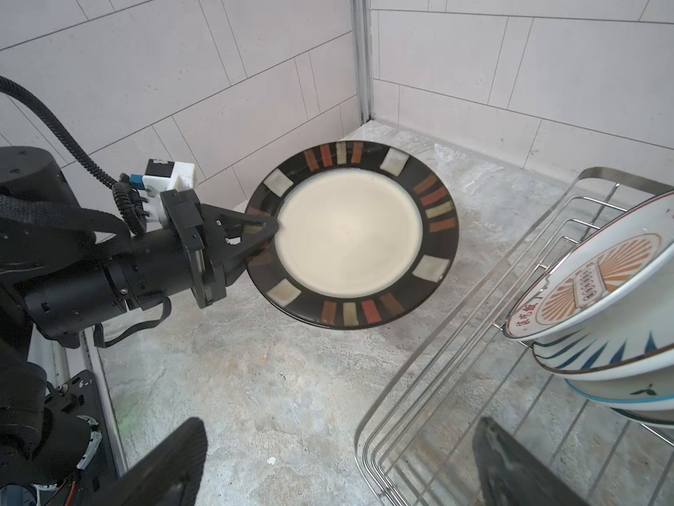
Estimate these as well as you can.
> At what distance from the camera does the spot at (445, 207) appear?
[A] 48.8 cm
[B] 29.1 cm
B
> At what distance from the camera does the spot at (317, 109) appear?
[A] 198.6 cm
[B] 140.1 cm
[C] 69.7 cm
[D] 98.8 cm
C
> At what distance from the camera does the spot at (620, 438) appear?
[A] 14.4 cm
[B] 26.0 cm
B
> At what distance from the camera does the spot at (576, 259) appear?
[A] 145.6 cm
[B] 32.8 cm
[C] 69.1 cm
[D] 15.6 cm
B
> At what distance from the camera does the spot at (350, 229) appear?
[A] 16.1 cm
[B] 63.0 cm
[C] 31.9 cm
[D] 8.2 cm
C
> At what distance from the camera does the spot at (130, 65) appear?
[A] 45.0 cm
[B] 90.5 cm
[C] 182.1 cm
A
> What is the depth value of the spot at (322, 70)?
[A] 44.5 cm
[B] 30.0 cm
[C] 98.6 cm
[D] 66.3 cm
D
